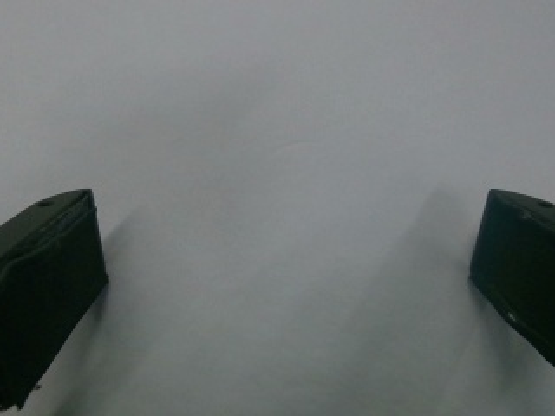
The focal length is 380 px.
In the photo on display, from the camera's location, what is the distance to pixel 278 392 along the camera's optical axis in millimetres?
88

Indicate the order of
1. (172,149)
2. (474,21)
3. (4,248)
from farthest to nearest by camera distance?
(474,21) > (172,149) > (4,248)

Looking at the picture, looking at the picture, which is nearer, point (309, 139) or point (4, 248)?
point (4, 248)

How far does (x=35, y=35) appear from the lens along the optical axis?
0.411 feet

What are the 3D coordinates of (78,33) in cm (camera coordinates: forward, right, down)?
(12.7, -6.9, -6.1)

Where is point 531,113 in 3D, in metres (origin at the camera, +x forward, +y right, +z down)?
(0.121, 0.080, -0.030)

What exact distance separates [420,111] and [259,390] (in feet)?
0.31

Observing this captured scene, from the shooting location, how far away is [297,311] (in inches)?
3.78

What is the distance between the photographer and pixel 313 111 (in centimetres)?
11.8

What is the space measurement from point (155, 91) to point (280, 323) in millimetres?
82

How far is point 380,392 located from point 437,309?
0.084 ft

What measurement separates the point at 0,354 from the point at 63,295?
1.6 centimetres

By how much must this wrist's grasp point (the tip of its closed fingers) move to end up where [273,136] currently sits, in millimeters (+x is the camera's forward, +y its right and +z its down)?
(1, -7, -28)

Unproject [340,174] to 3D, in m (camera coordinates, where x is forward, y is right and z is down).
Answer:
(0.110, 0.018, -0.010)

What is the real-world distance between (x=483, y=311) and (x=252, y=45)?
0.11 meters

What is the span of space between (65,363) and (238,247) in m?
0.05

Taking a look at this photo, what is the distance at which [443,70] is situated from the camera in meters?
0.13

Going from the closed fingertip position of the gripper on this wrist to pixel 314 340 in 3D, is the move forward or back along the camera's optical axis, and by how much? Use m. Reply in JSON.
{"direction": "back", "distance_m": 0.019}

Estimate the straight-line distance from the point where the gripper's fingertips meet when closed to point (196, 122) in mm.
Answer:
45

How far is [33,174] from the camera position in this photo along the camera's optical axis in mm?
108

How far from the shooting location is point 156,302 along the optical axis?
0.10 metres

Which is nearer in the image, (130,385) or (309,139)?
(130,385)

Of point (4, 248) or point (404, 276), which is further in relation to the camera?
point (404, 276)

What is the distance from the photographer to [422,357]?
3.65 inches

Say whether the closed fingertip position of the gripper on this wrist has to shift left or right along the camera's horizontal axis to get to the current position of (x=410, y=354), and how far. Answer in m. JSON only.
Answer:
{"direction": "right", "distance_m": 0.026}

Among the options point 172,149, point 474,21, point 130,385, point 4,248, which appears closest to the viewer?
point 4,248

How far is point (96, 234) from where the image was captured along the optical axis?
80mm
